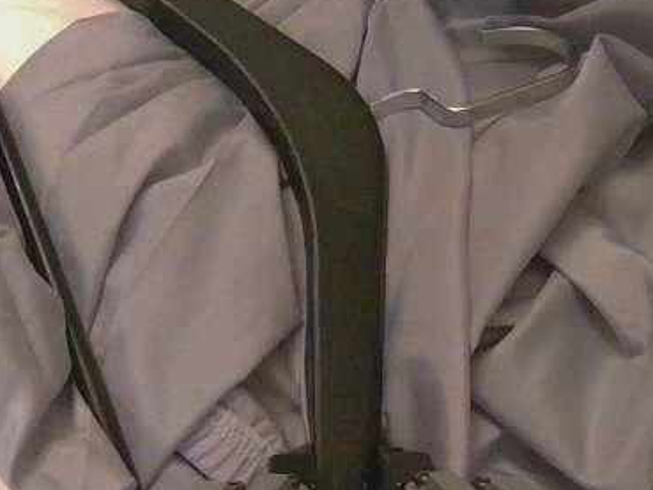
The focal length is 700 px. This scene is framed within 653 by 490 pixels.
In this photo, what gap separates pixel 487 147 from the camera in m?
0.260

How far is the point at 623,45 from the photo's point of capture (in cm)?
28.5

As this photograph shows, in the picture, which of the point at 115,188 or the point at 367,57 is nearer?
the point at 115,188

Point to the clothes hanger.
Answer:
(308,167)

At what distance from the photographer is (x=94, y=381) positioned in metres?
0.199

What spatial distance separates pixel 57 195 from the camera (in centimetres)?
21.8

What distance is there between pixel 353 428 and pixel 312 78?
120 mm

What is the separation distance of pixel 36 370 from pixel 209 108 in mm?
107

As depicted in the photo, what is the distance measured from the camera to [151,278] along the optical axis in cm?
21.0

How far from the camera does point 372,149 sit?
0.238m

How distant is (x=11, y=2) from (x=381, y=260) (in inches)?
6.89

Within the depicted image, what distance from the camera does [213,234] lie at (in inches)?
8.58

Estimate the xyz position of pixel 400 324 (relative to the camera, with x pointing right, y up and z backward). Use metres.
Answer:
(0.023, -0.025, -0.220)

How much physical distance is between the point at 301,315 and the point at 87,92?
10.8 cm

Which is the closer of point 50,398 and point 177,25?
point 50,398

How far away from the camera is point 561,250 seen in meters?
0.254

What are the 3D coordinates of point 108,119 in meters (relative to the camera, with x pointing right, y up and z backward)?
(-0.073, 0.042, -0.238)
